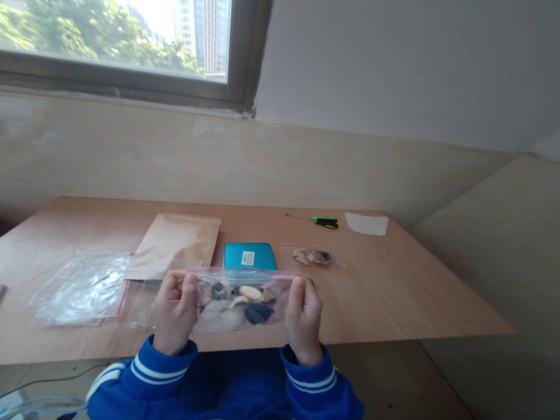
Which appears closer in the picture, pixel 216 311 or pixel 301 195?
pixel 216 311

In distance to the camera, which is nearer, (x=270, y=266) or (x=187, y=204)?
(x=270, y=266)

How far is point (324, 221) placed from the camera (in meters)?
0.70

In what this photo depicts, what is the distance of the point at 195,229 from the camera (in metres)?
0.47

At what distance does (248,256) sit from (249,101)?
1.654ft

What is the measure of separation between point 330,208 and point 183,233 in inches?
22.04

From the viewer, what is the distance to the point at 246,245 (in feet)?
1.65

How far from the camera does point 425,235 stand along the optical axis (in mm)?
955

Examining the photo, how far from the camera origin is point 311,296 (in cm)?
25.4

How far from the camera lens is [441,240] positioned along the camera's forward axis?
92.3cm

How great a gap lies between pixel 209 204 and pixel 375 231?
61.5cm

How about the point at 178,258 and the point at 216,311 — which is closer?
the point at 216,311

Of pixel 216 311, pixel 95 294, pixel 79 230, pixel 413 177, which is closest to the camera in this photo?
pixel 216 311

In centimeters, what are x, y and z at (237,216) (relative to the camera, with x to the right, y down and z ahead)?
(-14.9, 3.1, 62.8)

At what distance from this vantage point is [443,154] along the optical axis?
66.1cm

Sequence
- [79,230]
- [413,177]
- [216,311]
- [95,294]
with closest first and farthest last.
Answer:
[216,311], [95,294], [79,230], [413,177]

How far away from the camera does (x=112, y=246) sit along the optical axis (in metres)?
0.42

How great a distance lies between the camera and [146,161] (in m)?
0.48

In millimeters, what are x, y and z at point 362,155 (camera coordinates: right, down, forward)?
(249, -226, 624)

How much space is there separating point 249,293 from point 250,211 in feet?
1.49

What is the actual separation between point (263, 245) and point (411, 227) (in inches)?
30.60

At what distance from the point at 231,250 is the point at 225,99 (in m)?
0.49

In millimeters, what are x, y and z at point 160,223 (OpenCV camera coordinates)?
(-321, 47, 458)
